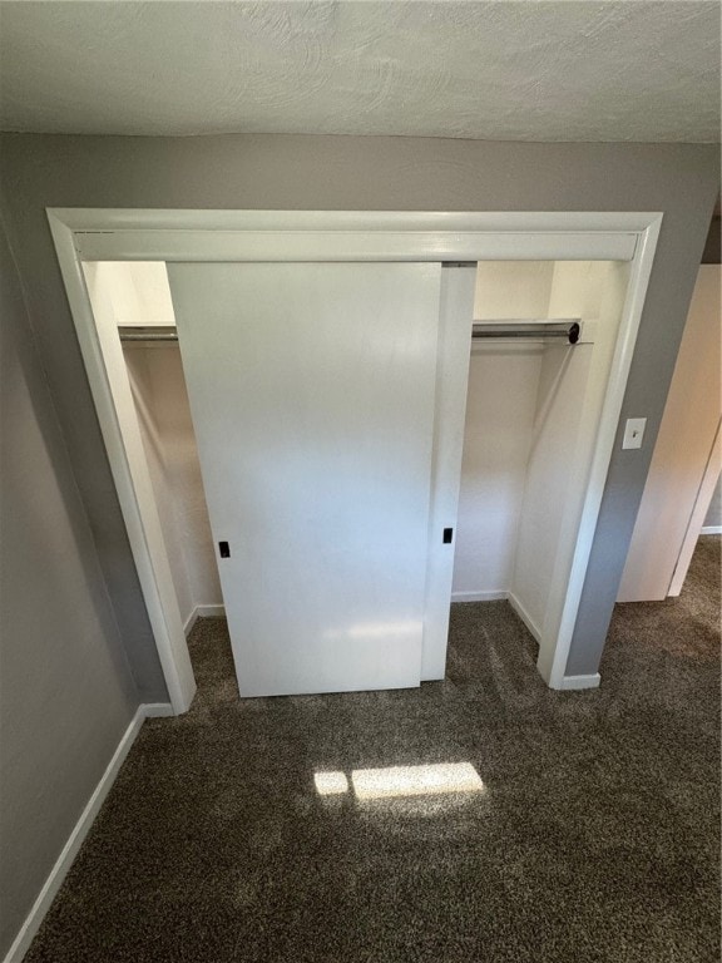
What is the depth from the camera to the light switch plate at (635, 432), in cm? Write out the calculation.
Edges: (637, 417), (631, 450)
Physical size across the line of sight ≈ 12.6 cm
Size in pixels = √((637 − 631)² + (450 − 417)²) = 34 px
Focal length ≈ 360 px
Depth = focal length × physical size ÷ size in pixels = 360 × 12.6 ÷ 34 = 133.4 cm
